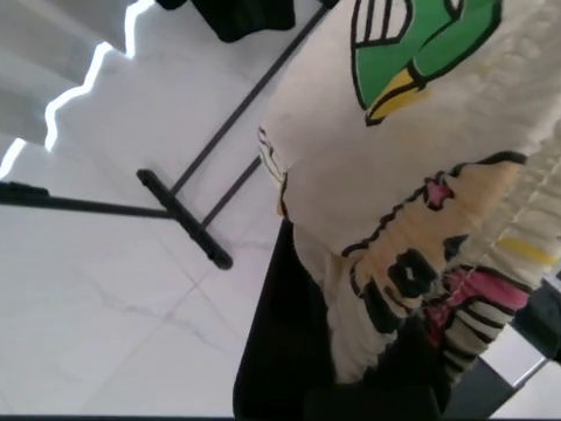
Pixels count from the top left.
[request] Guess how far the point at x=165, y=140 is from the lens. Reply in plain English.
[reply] The estimated depth of the point at x=165, y=140 from the camera is 114.0 cm.
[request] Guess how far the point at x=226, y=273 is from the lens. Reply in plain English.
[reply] The estimated depth of the point at x=226, y=273 from the camera is 104.6 cm.
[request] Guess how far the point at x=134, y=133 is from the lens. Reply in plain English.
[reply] The estimated depth of the point at x=134, y=133 from the camera is 116.9 cm.
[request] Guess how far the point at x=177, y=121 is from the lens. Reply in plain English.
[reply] The estimated depth of the point at x=177, y=121 from the camera is 113.3 cm.
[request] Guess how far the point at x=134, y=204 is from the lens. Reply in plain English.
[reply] The estimated depth of the point at x=134, y=204 from the camera is 115.1 cm.
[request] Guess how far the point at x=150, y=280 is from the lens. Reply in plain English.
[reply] The estimated depth of the point at x=150, y=280 from the camera is 110.8 cm.
